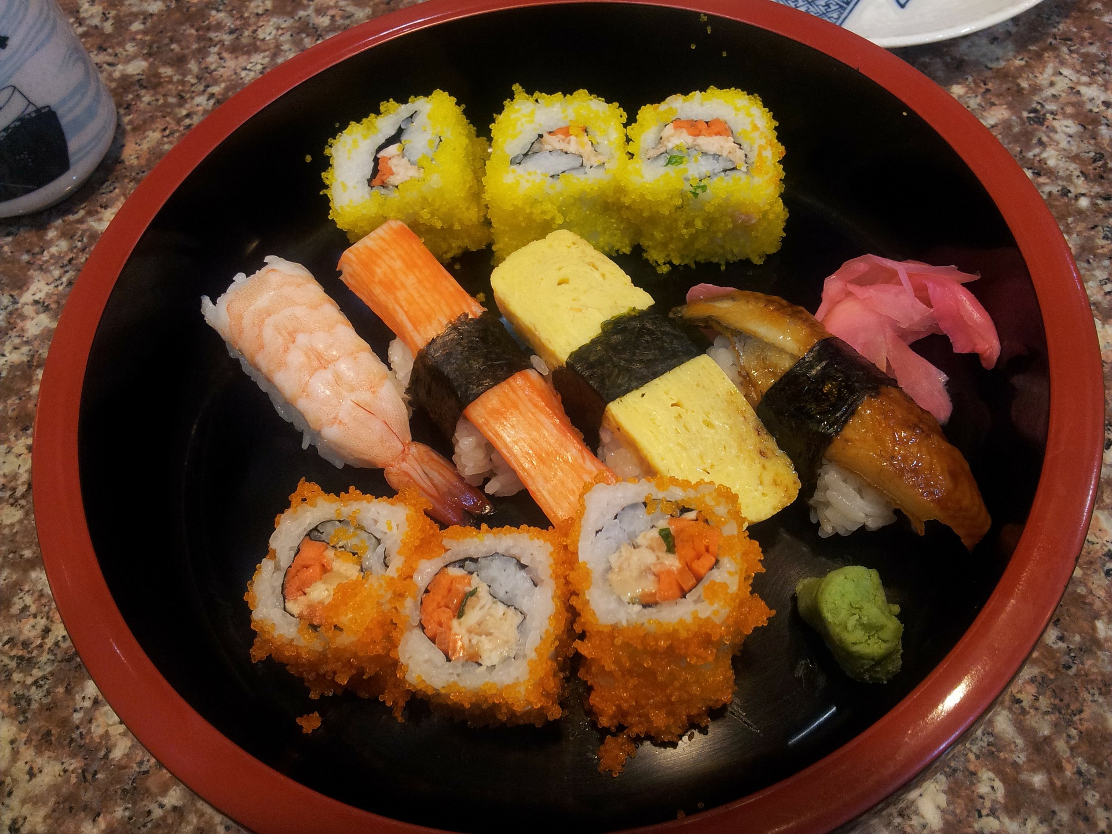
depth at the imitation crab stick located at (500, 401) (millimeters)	207
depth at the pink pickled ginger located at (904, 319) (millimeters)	215
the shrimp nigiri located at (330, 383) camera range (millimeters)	215
